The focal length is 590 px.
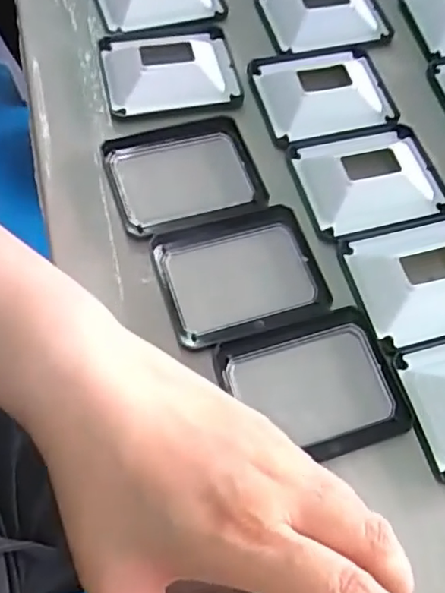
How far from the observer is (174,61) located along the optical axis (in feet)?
1.205

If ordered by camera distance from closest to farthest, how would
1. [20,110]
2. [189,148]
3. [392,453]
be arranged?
[392,453] < [189,148] < [20,110]

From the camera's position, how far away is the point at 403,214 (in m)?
0.328

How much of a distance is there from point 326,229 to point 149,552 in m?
0.197

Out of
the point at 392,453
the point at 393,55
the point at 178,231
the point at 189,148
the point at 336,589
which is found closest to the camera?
the point at 336,589

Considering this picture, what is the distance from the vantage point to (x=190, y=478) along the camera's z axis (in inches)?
7.36

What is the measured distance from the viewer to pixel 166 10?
0.405m

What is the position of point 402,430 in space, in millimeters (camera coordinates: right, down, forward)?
(84, 63, 269)

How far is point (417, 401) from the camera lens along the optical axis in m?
0.273

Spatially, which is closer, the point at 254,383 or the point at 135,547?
the point at 135,547

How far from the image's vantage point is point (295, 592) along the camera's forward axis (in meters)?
0.177

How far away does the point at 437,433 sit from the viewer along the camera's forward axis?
0.867ft

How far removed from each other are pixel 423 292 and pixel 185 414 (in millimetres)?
150

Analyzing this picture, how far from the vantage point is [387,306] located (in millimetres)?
291

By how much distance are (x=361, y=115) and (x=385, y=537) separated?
254mm

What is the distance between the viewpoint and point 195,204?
1.076 feet

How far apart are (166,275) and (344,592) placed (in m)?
0.181

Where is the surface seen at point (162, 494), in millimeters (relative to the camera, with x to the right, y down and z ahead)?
(-19, 63, 185)

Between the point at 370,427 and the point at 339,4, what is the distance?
0.935ft

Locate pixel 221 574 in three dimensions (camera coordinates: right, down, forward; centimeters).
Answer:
(0.0, 8.9, 18.4)

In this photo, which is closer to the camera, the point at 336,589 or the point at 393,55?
the point at 336,589

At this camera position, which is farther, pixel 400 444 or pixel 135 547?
pixel 400 444
